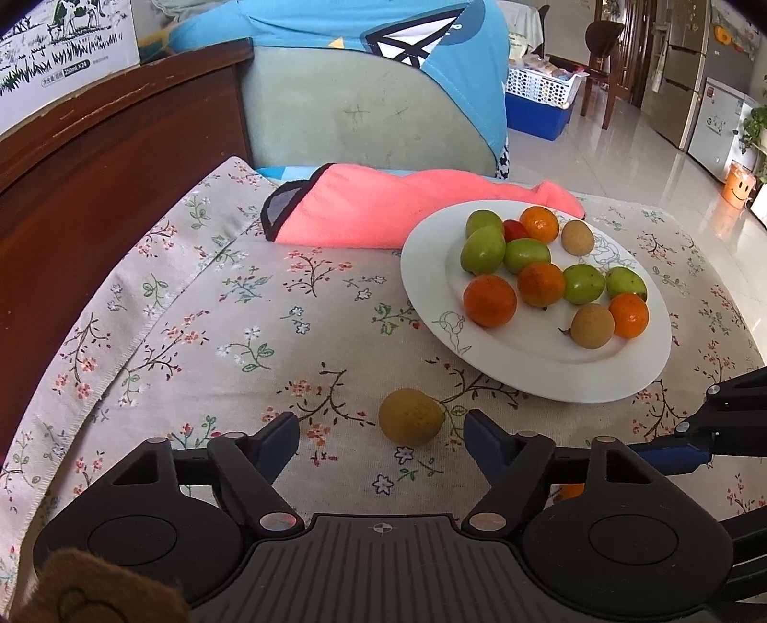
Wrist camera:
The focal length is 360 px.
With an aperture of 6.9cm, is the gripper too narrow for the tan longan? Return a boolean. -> False
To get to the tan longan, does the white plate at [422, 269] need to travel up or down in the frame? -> Down.
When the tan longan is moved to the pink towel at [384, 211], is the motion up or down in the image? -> Up.
